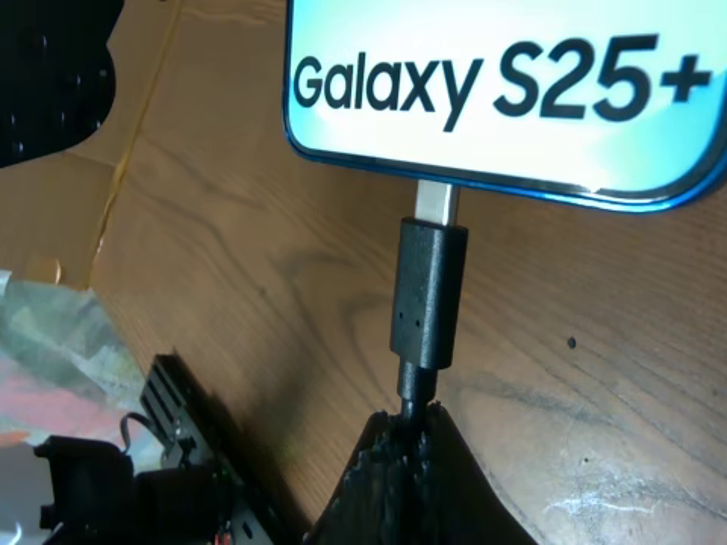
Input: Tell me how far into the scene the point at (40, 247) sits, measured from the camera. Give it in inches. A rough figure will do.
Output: 30 in.
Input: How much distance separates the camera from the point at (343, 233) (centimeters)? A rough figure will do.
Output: 40 cm.
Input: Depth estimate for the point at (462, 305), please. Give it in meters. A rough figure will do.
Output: 0.31 m.
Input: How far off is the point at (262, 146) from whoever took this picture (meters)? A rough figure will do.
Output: 0.51 m.
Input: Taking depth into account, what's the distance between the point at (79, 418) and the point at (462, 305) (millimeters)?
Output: 865 mm.
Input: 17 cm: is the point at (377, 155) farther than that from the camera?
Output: No.
